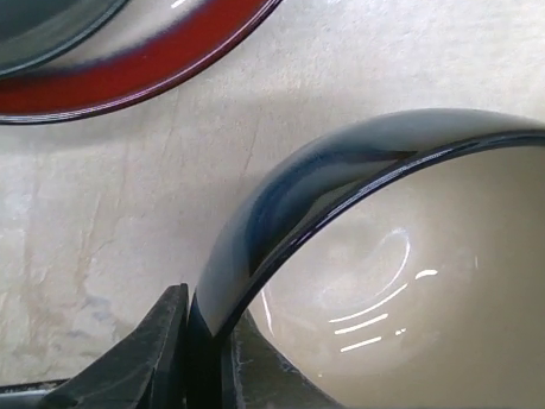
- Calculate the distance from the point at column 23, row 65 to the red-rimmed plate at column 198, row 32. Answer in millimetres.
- Approx. 52 millimetres.
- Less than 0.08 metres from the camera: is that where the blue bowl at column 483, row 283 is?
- No.
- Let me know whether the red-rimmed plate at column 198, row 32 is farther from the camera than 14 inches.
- No.
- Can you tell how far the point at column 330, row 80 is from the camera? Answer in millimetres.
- Approx. 201 millimetres.
